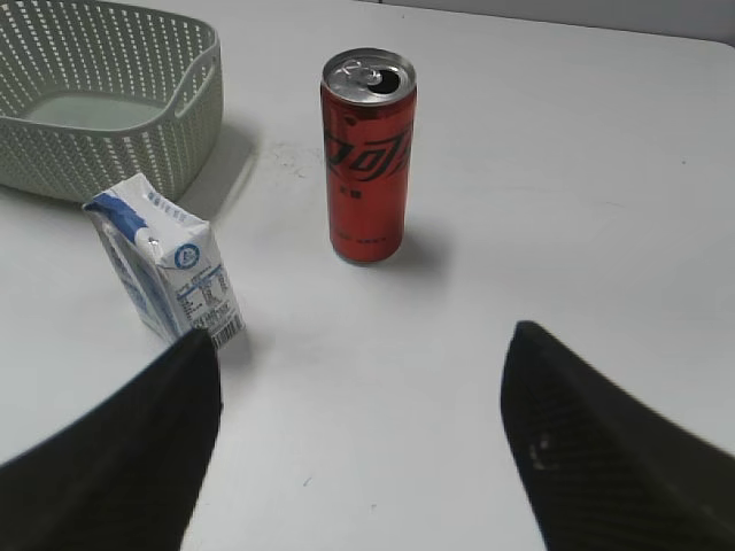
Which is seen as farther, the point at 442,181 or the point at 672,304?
the point at 442,181

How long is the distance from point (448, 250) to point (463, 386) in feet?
0.36

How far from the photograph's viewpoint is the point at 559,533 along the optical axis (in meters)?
0.10

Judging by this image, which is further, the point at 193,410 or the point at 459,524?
the point at 459,524

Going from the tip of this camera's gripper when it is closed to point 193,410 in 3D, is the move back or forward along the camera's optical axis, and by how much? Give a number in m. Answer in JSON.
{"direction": "back", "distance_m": 0.020}

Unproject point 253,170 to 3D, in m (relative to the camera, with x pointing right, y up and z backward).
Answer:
(-0.098, 0.070, -0.472)

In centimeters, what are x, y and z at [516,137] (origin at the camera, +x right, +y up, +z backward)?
(13.1, 10.5, -50.8)

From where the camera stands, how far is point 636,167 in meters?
0.49

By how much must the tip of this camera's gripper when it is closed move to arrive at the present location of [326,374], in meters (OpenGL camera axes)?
(-0.026, -0.051, -0.234)

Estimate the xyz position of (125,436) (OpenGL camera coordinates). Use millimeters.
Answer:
(-34, -25, -78)

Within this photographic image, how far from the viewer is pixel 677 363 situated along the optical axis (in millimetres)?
367

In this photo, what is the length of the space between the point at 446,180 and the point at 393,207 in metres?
0.12

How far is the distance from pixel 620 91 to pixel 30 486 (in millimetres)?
596

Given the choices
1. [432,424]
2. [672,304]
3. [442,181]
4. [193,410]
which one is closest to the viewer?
[193,410]

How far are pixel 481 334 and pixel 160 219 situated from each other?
0.21 m

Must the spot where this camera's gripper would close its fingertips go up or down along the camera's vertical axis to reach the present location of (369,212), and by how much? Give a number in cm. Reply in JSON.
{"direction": "up", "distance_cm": 5.3}

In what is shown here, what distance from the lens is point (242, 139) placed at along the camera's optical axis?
49.5 cm

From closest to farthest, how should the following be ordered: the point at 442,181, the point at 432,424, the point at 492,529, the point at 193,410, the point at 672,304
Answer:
the point at 193,410, the point at 492,529, the point at 432,424, the point at 672,304, the point at 442,181

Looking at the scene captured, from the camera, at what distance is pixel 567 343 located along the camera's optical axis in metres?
0.37

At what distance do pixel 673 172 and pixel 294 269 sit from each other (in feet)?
1.09

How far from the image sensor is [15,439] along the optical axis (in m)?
0.33

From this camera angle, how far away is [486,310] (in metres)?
0.39

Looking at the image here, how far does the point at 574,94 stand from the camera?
55.0 cm

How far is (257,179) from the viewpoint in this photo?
465mm

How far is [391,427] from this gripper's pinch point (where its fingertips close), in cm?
22.8

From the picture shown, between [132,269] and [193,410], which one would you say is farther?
[132,269]

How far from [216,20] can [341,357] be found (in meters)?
0.44
